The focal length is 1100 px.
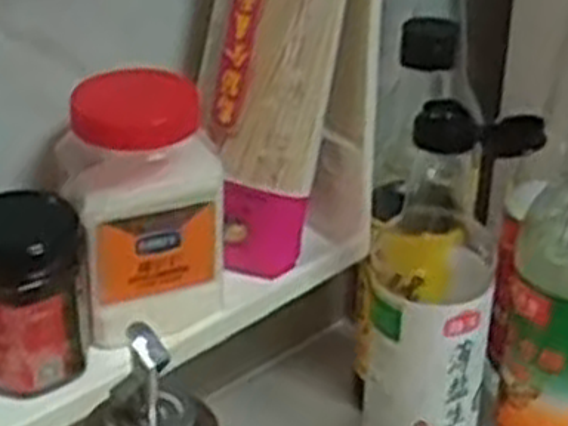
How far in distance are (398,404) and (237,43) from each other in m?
0.22

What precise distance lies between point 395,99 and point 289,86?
0.254ft

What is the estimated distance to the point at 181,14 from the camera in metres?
0.62

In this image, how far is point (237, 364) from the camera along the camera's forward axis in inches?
30.19

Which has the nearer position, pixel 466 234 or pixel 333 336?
pixel 466 234

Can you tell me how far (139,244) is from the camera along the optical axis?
0.56 meters

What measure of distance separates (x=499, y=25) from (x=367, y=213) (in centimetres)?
20.2

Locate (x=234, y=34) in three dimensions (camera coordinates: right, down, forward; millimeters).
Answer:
(-27, -97, 596)

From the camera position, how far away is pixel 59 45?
559 millimetres

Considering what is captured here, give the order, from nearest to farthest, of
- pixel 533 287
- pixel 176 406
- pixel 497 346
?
1. pixel 176 406
2. pixel 533 287
3. pixel 497 346

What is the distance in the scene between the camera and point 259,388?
0.75 metres

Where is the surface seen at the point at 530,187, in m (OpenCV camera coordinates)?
(0.164, -0.017, 0.744)

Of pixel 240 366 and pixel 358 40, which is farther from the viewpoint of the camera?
pixel 240 366

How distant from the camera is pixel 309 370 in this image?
77.7cm

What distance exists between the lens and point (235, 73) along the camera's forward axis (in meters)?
0.60

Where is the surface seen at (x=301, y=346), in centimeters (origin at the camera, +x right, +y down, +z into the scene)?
(1.2, 9.7, 80.5)

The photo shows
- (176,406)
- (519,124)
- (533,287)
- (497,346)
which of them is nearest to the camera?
(176,406)

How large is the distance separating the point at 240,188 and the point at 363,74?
93mm

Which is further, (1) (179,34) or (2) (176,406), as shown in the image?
(1) (179,34)

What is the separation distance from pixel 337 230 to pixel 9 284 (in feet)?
0.75

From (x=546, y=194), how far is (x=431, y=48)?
106 mm

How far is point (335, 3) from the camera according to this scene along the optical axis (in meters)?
0.57

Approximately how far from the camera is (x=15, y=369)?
21.06 inches
